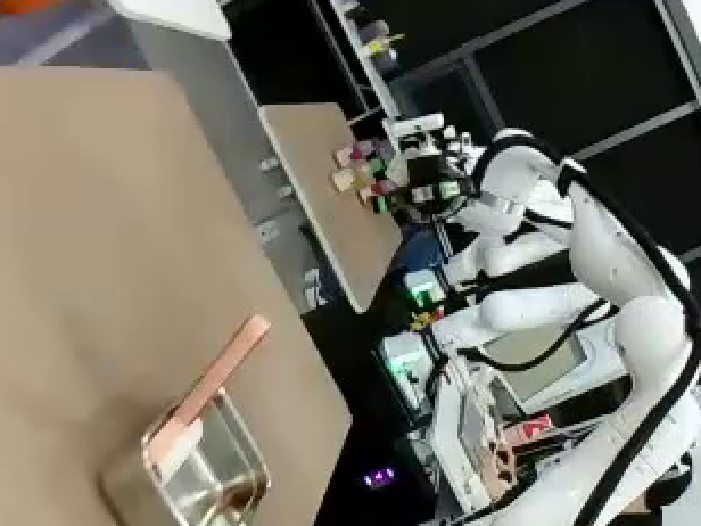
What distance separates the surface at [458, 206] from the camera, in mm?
1231

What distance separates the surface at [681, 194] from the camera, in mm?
4922

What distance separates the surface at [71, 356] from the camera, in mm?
648

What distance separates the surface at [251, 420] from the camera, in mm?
909

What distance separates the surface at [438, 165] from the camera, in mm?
1260

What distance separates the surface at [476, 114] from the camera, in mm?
4994

